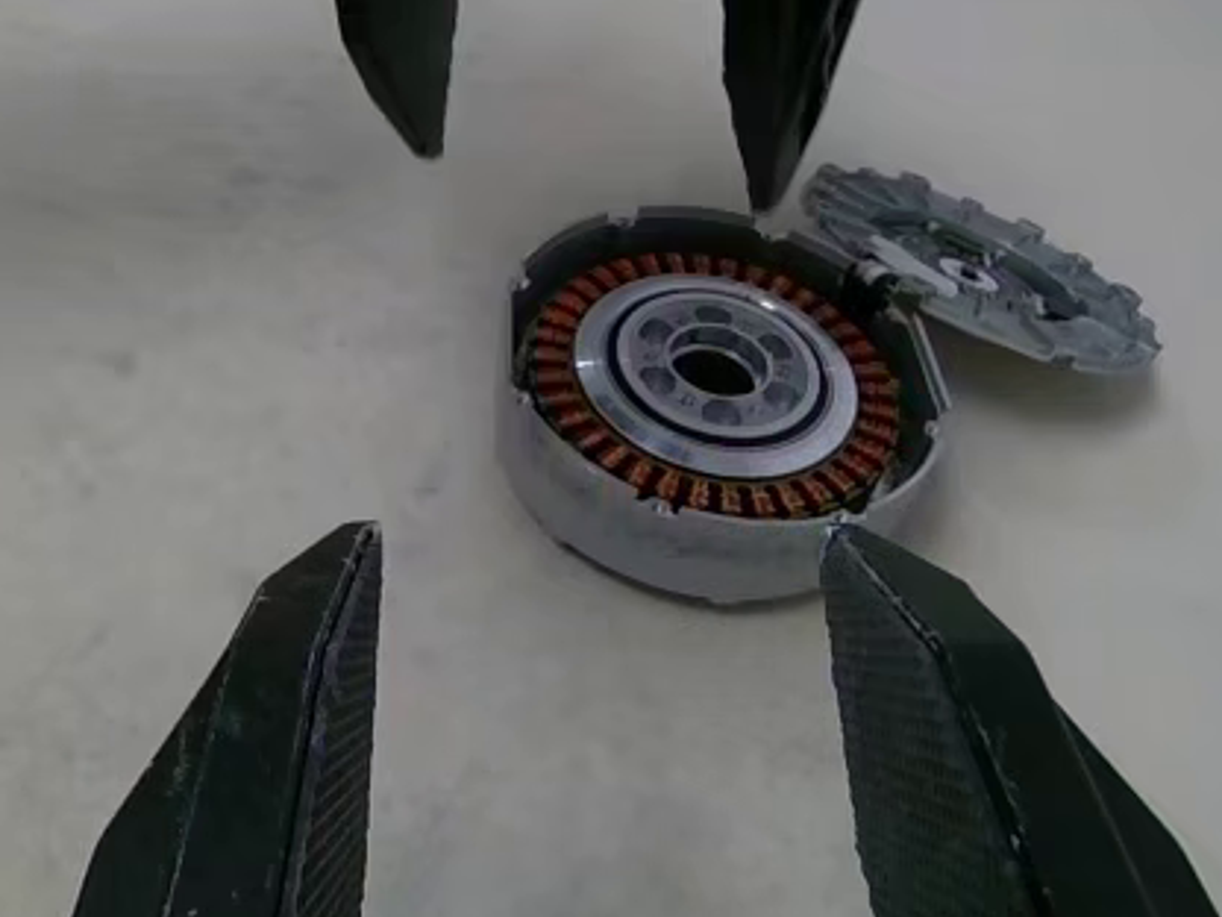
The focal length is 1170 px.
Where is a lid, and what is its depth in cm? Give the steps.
Position in the image: (991, 265)
Edge pixels: (804, 197), (1161, 347)
Span in the image = √((1161 − 804)² + (347 − 197)²) = 387 px
Actual span ≈ 8.3 cm
Distance = focal length × actual span / span in the image = 1170 × 8.3 / 387 = 25.1 cm
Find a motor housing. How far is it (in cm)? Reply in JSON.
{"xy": [729, 410], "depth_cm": 21.9}
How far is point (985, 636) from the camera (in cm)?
7.8
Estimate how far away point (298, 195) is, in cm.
29.2
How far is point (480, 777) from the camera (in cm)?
18.3
